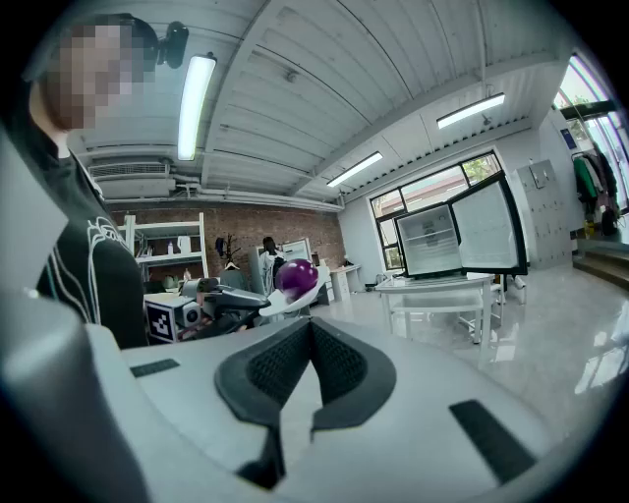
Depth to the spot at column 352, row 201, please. 4.43 metres.
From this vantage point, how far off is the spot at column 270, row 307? 0.22 metres.
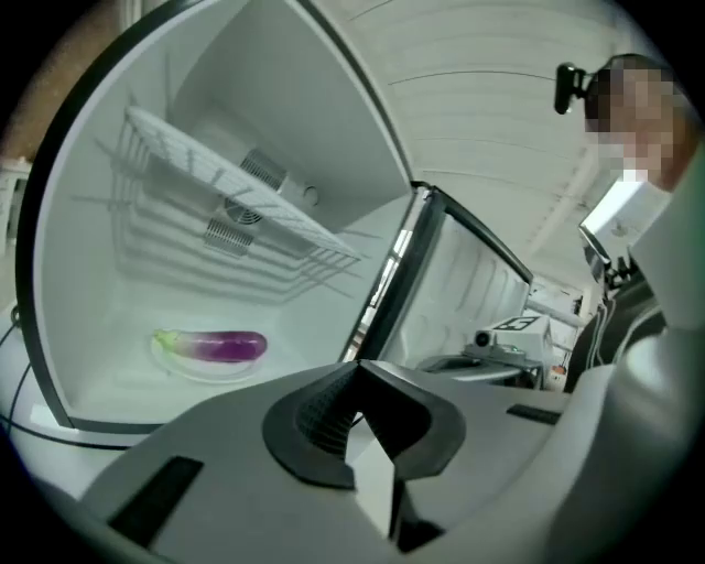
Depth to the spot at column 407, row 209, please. 0.30 metres.
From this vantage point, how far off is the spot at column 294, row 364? 0.33 metres.
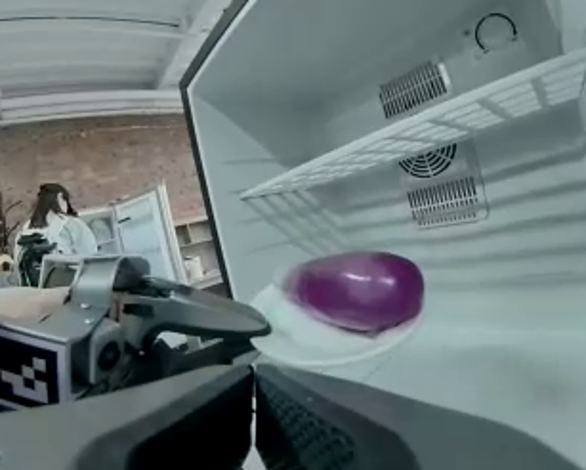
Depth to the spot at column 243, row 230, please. 0.36 metres.
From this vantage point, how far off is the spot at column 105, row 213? 2.03 metres.
